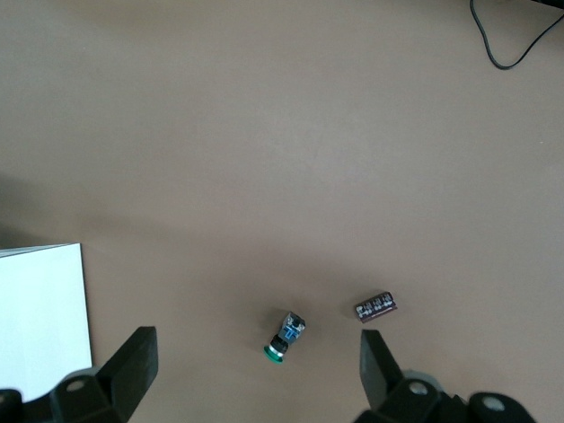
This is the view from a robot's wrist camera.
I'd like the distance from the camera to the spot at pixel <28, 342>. roughly 19.1 in
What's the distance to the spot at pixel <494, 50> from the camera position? roughly 21.1 in
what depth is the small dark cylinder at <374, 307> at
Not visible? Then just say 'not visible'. roughly 21.9 in
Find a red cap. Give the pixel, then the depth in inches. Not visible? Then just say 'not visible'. not visible
